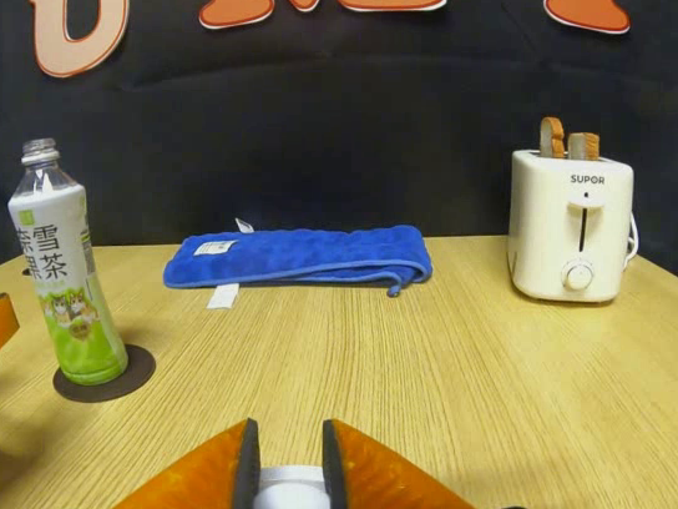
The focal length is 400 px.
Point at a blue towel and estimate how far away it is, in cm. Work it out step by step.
Location: (273, 256)
Endpoints: (164, 270), (429, 258)
Size in pixels = sqrt((429 - 164)**2 + (270 - 258)**2) = 265 px
Actual size ~ 37.8 cm
Depth = focal length * actual size / size in pixels = 400 * 37.8 / 265 = 57.1 cm
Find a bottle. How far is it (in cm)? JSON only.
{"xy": [51, 200], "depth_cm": 24.0}
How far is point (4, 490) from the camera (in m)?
0.166
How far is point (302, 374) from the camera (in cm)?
31.8
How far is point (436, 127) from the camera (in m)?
0.572
